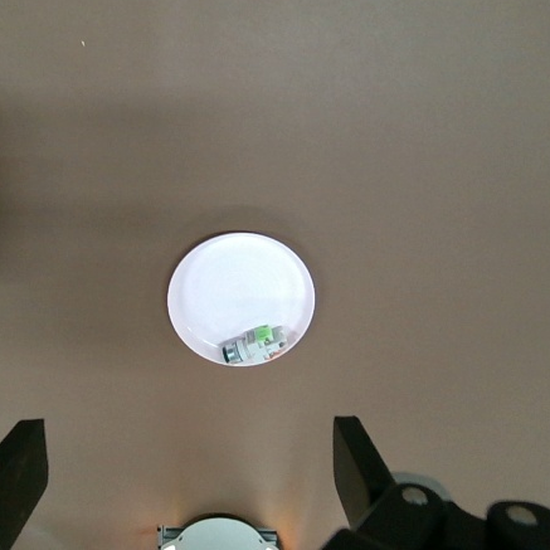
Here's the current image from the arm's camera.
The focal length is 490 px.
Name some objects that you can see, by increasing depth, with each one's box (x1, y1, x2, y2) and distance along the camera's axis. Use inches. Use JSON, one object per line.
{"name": "small white green bottle", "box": [222, 325, 288, 365], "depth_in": 24.2}
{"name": "white round plate", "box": [167, 233, 315, 365], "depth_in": 24.3}

